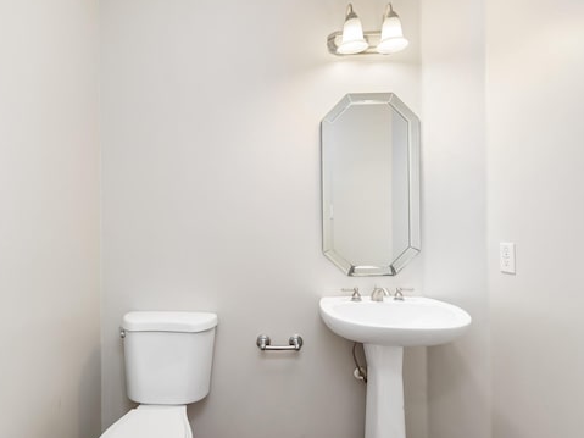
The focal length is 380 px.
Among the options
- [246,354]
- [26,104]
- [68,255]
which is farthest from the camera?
[246,354]

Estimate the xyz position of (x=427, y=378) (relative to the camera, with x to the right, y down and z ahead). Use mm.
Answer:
(633, 759, 1868)

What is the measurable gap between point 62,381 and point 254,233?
1002mm

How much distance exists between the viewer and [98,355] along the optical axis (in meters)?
1.73

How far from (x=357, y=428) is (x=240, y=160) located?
4.60 feet

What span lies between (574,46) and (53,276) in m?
1.98

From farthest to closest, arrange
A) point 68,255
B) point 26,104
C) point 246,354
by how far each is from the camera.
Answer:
point 246,354
point 68,255
point 26,104

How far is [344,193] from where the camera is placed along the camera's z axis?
6.06 ft

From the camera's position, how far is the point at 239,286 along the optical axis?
1814 mm

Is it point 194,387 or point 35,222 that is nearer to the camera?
point 35,222

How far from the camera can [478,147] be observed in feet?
5.72

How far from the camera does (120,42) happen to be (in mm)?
1778

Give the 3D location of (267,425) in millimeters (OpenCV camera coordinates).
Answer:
(-122, 991, 1816)

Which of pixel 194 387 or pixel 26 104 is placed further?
pixel 194 387

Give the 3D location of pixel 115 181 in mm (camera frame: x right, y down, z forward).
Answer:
(-854, -181, 1771)

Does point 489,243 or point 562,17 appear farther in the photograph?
point 489,243

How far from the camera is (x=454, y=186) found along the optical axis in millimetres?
1798

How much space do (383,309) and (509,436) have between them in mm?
676

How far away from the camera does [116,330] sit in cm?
176

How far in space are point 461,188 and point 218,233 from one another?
3.67 feet

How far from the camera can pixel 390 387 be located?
1559mm

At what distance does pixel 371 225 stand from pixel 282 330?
2.15 feet

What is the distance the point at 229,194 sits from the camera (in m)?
1.81
